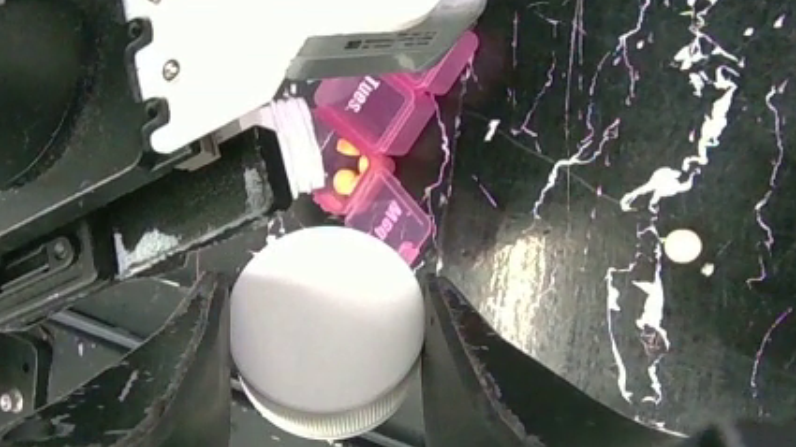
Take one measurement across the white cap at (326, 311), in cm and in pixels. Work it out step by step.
Real span ≈ 4.0 cm
Edges: (326, 227), (326, 438)
Span in pixels = 438 - 227 = 211 px
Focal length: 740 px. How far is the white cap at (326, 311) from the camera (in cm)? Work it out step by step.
Distance = focal length × real span / span in pixels = 740 × 4.0 / 211 = 14.0 cm
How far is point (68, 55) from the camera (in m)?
0.160
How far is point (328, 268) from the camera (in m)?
0.143
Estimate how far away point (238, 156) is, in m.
0.173
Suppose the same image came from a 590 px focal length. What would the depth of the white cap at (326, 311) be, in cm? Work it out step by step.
Distance = focal length × real span / span in pixels = 590 × 4.0 / 211 = 11.2 cm
